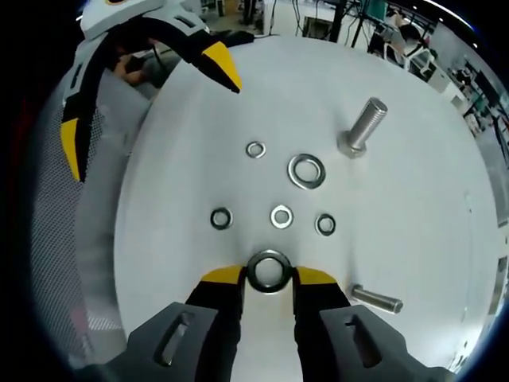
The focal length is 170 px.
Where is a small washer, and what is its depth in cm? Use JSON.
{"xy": [281, 208], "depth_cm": 13.5}
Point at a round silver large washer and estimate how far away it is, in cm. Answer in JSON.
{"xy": [305, 185], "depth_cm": 14.2}
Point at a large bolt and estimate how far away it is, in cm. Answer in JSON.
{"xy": [351, 141], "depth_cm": 14.4}
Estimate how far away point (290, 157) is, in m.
0.152
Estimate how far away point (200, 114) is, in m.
0.175
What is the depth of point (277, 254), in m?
0.123
